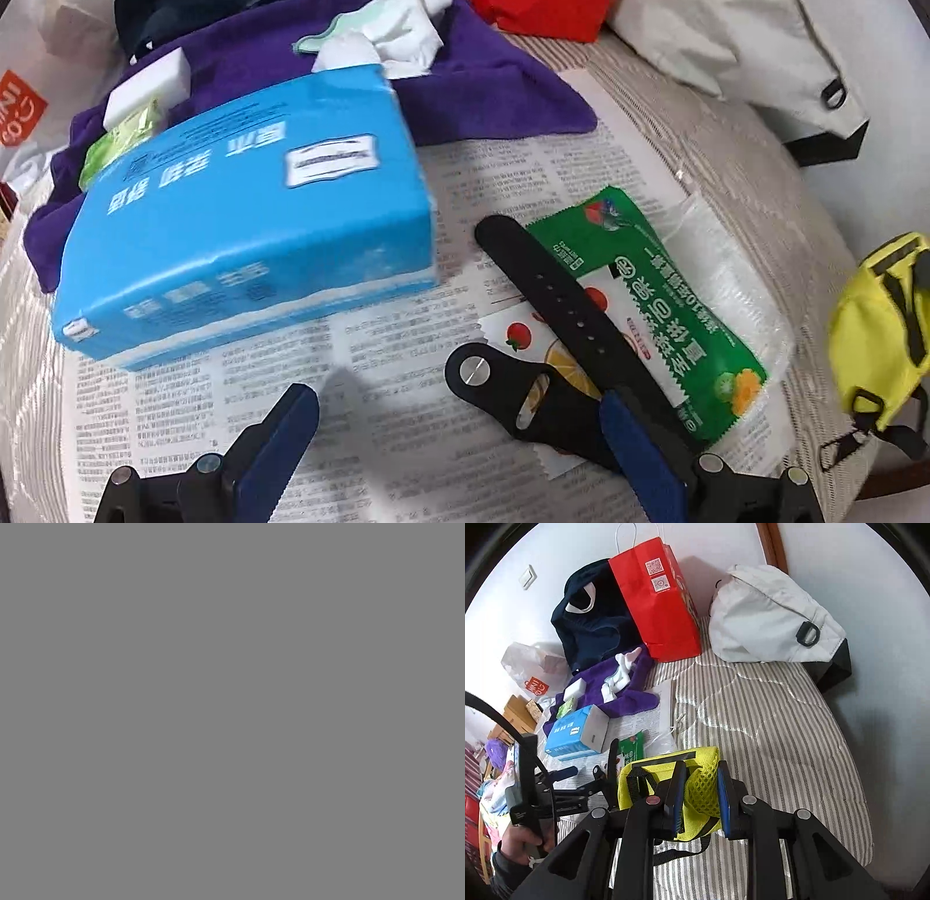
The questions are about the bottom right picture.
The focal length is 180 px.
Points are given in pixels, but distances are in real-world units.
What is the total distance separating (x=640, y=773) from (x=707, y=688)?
208 mm

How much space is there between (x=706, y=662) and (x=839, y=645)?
0.851ft

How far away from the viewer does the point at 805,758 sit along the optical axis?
0.192 metres

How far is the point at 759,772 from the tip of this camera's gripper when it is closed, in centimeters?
10.2

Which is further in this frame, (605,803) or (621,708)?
(621,708)

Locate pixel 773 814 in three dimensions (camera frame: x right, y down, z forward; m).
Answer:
(0.031, 0.041, 0.066)

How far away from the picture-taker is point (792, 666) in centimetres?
28.8

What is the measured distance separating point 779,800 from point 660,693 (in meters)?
0.269

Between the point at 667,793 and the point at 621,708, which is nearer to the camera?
the point at 667,793

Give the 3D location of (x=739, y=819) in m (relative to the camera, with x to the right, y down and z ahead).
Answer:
(0.017, 0.044, 0.069)

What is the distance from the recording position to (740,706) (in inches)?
10.47

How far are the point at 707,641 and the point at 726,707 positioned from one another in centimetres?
22.6

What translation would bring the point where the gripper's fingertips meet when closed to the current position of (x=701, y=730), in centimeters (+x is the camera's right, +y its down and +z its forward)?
(0.0, -2.1, 13.2)

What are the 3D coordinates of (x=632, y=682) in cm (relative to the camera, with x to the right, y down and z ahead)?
(-13.6, -7.5, 33.0)

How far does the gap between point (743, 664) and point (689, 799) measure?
0.284 m

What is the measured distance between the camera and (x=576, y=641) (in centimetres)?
48.9

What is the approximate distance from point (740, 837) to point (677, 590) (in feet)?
1.150

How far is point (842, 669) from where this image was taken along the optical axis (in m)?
0.203

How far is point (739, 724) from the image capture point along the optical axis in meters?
0.249

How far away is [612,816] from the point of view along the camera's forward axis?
0.228 ft

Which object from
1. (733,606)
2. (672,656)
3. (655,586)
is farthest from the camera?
(672,656)

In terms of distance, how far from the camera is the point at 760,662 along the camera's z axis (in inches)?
12.47

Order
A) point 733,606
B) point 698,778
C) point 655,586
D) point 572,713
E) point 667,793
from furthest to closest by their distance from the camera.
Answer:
point 572,713
point 655,586
point 733,606
point 698,778
point 667,793

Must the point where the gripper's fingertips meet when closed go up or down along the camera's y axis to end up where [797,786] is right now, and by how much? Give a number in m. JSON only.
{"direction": "down", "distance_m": 0.040}

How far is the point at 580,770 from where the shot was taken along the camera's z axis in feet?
0.934

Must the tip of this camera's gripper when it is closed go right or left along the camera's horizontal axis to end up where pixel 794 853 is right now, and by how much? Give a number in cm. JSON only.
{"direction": "right", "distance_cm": 3.6}
